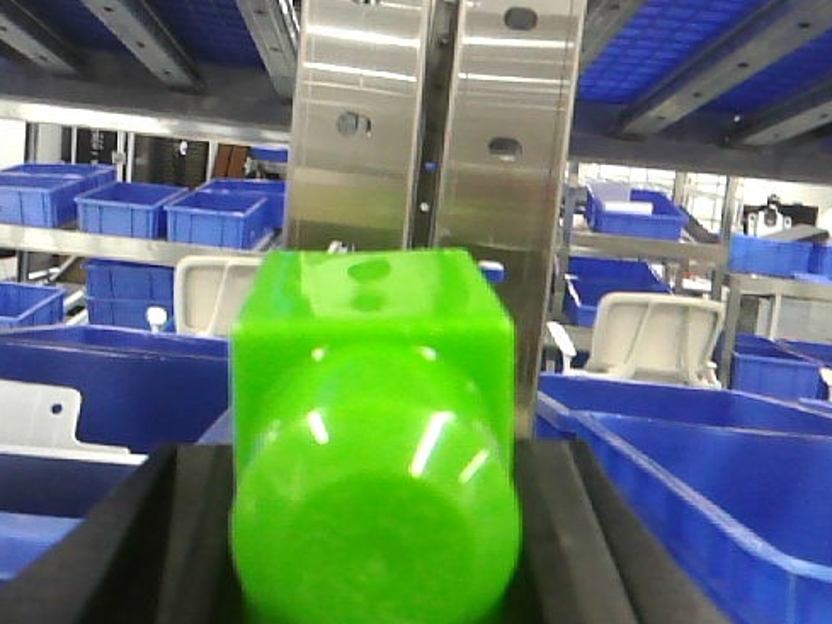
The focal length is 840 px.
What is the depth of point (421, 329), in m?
0.095
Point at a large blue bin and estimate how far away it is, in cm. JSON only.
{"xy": [793, 526], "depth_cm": 69.1}
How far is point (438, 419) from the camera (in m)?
0.088
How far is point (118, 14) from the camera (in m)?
0.741
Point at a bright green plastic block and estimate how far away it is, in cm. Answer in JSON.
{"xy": [378, 516], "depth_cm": 8.5}
